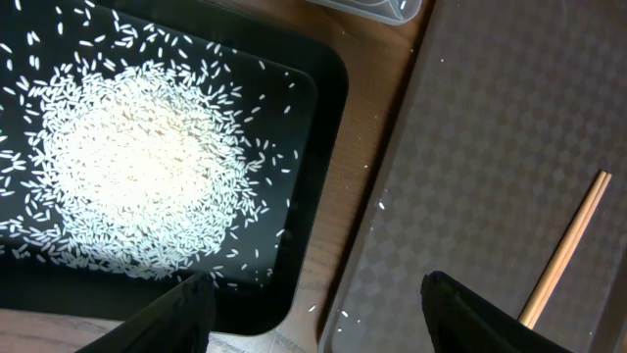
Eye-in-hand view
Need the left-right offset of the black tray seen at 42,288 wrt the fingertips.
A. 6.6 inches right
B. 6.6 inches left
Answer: B.
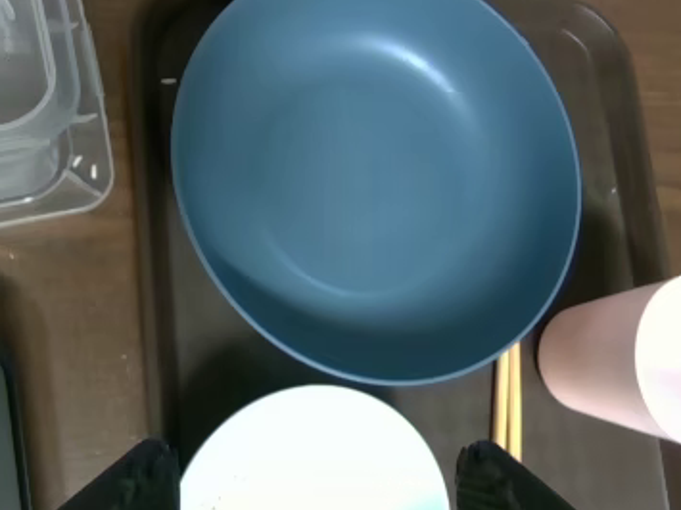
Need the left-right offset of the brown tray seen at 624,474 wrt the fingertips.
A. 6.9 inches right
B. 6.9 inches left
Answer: A.
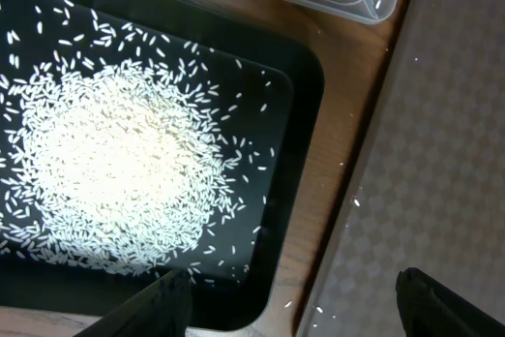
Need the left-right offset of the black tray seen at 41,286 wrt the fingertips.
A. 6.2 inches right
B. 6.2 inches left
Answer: B.
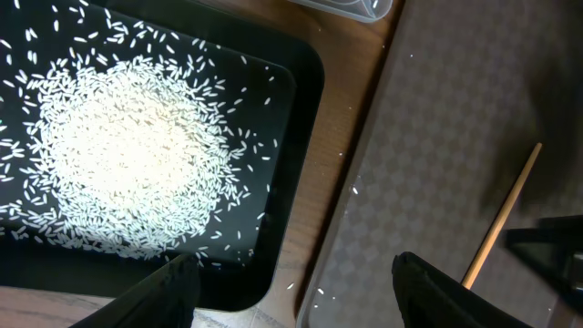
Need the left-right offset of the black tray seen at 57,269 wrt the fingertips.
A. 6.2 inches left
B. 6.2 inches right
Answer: A.
